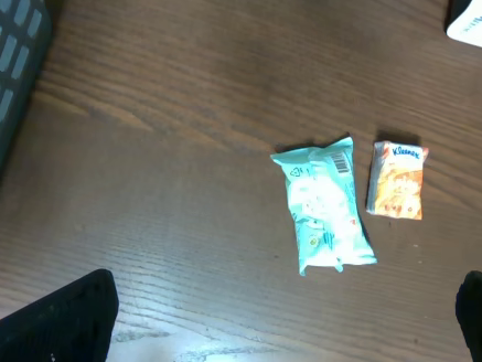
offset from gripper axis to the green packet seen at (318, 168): 3.1 centimetres to the right; 7.8 centimetres down
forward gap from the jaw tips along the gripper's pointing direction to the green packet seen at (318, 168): 22.8 centimetres
